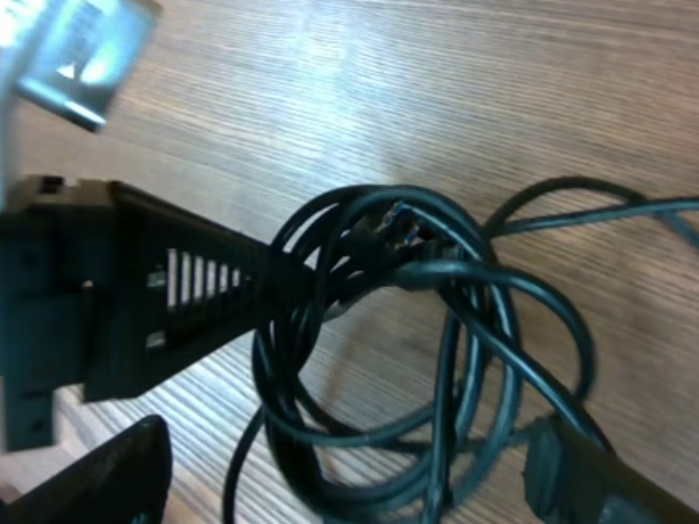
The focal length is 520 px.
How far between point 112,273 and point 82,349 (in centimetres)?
2.2

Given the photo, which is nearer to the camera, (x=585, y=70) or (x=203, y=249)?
(x=203, y=249)

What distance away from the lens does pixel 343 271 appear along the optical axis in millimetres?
212

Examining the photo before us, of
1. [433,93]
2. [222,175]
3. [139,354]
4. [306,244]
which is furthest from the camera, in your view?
[222,175]

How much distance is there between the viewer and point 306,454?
0.716ft

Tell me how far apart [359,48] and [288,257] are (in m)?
0.15

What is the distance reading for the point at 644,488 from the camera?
0.219 feet

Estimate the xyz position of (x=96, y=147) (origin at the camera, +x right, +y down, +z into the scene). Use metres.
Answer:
(-0.194, -0.088, 0.395)

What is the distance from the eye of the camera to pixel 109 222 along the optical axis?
14.3 centimetres

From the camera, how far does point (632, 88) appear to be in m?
0.23

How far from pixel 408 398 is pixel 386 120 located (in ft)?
0.50

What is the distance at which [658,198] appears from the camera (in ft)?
0.74

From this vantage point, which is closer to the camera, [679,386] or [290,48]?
[679,386]

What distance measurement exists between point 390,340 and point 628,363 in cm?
11.5

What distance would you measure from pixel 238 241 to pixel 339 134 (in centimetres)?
13.9

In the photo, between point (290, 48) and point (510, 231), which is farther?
point (290, 48)

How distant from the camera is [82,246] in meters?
0.14

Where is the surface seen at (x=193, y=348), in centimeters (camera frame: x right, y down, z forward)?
(-5.3, 2.9, 17.6)

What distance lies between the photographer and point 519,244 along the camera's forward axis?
0.25 meters

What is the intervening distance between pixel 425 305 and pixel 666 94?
148mm

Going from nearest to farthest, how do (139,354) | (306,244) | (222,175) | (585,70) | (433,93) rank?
(139,354) < (306,244) < (585,70) < (433,93) < (222,175)

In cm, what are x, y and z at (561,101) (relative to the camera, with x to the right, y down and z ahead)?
(10.2, -7.7, 24.4)

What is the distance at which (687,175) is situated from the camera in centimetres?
22.0
